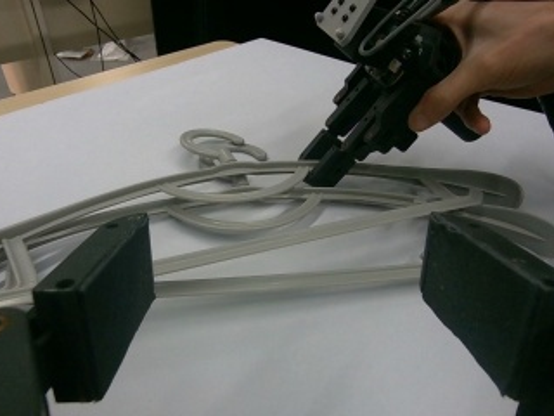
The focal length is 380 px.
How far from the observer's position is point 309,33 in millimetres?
1165

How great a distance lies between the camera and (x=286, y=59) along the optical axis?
59.1 cm

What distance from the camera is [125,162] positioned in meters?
0.34

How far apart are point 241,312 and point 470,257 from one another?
0.527 feet

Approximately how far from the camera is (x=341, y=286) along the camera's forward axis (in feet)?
0.81

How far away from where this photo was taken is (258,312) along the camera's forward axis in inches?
8.84

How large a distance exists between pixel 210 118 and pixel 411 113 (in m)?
0.23

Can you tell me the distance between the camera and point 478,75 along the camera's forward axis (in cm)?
24.4

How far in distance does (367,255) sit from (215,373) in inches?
5.43

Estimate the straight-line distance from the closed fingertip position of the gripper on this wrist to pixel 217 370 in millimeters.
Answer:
116

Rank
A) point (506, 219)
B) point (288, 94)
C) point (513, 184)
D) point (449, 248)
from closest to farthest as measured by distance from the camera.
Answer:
point (449, 248), point (506, 219), point (513, 184), point (288, 94)

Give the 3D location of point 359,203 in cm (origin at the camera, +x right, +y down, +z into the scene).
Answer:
(6.7, -0.4, 31.4)

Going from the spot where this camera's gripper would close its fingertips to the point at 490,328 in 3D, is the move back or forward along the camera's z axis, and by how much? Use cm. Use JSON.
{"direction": "back", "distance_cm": 3.5}

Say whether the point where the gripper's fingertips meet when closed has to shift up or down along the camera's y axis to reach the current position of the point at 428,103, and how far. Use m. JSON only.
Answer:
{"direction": "up", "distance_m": 0.076}

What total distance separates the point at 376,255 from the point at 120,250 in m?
0.23

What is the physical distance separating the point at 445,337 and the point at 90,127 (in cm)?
36.9

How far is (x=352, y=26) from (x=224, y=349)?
21.6 centimetres

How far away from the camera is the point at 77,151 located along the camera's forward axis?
0.34m

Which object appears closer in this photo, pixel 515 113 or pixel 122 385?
pixel 122 385

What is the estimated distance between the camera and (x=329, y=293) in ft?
0.80

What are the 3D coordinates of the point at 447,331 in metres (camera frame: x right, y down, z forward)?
(0.102, 0.074, 0.230)

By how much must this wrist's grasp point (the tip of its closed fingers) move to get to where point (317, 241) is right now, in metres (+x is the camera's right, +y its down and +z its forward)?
(0.026, 0.017, 0.167)

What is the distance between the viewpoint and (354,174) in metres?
0.32

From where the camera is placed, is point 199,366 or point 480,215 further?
point 480,215

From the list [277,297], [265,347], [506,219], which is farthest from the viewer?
[506,219]

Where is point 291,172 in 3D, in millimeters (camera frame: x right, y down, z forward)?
(12, -30, 315)

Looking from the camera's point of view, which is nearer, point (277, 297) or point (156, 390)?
point (156, 390)
